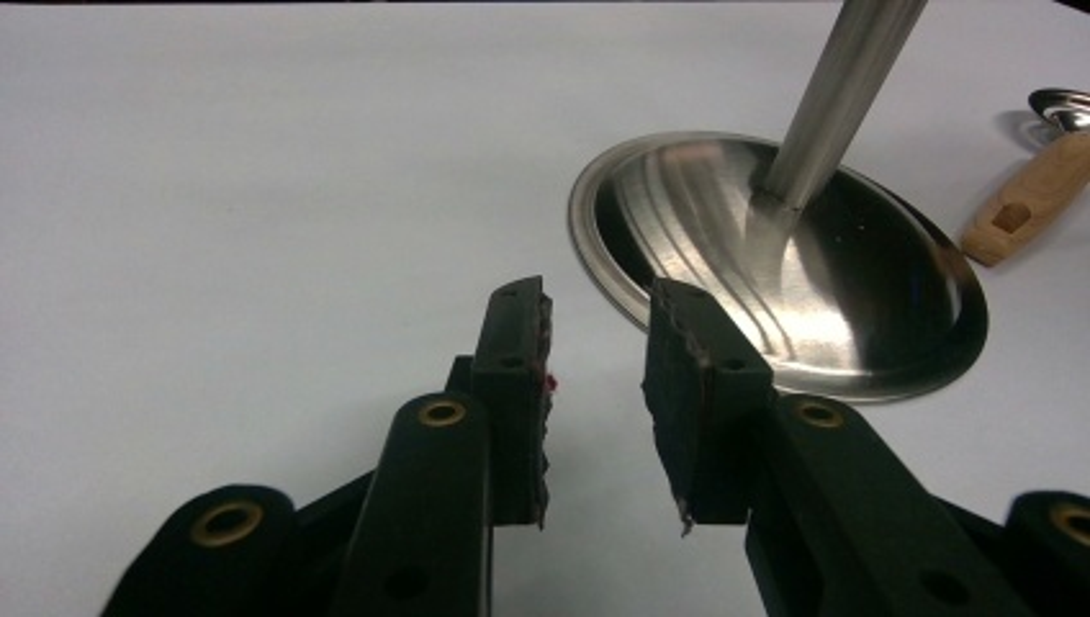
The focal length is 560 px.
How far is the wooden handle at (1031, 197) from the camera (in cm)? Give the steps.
Physical size ≈ 2.1 cm
Opposite edges: (1012, 178), (1052, 218)
Apparent size = sqrt((1052 - 1012)^2 + (218 - 178)^2) = 57 px
Distance from the camera = focal length * physical size / apparent size = 560 * 2.1 / 57 = 20.6 cm
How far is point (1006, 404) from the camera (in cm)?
16.0
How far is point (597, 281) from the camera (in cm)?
17.8
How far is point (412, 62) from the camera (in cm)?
27.9
